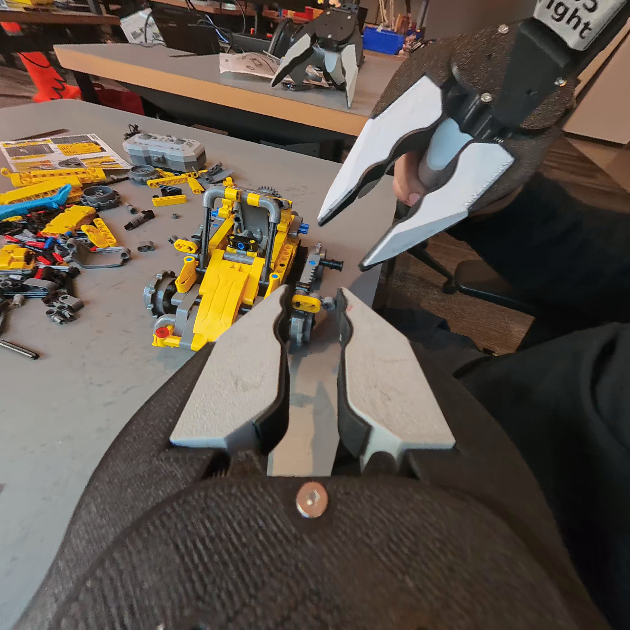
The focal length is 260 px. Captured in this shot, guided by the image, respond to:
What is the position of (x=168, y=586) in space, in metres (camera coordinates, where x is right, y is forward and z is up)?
(-0.022, 0.040, -0.041)

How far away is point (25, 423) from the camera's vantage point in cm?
15.9

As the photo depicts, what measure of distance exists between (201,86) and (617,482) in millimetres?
717

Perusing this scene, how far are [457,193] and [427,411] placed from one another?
12.9 centimetres

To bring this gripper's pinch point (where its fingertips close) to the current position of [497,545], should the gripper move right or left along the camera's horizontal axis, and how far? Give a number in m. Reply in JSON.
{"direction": "right", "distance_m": 0.031}

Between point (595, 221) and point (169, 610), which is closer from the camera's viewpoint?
point (169, 610)

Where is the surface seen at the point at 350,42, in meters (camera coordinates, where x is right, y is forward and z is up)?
(0.062, 0.458, 0.472)

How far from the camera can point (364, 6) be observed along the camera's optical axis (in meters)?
3.727

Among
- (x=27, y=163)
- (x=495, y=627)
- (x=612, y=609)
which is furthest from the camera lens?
(x=27, y=163)

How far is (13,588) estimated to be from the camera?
116mm

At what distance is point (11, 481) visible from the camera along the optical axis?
0.140m

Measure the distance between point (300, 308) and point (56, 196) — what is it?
35.7 cm

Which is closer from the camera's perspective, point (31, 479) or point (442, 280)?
point (31, 479)

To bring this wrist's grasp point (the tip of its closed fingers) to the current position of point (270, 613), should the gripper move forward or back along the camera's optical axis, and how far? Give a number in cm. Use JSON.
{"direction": "back", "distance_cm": 11.4}

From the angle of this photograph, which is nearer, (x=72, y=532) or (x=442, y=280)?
(x=72, y=532)

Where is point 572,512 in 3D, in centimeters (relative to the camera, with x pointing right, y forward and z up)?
(12.1, 12.5, -9.3)

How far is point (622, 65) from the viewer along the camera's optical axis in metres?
3.391

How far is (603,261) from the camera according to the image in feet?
0.872

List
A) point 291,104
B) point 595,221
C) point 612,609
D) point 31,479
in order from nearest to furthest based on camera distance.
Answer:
point 612,609 < point 31,479 < point 595,221 < point 291,104

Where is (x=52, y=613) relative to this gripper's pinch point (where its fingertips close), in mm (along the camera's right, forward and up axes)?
(-40, -112, -60)

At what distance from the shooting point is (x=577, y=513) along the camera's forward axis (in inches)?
4.83

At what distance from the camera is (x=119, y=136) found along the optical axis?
475 mm

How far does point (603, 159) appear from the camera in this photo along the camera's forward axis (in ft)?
11.610

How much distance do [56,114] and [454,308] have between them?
1.436m

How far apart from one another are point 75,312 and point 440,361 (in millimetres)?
371

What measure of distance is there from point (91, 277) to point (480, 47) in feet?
1.097

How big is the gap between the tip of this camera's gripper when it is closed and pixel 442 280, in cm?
142.8
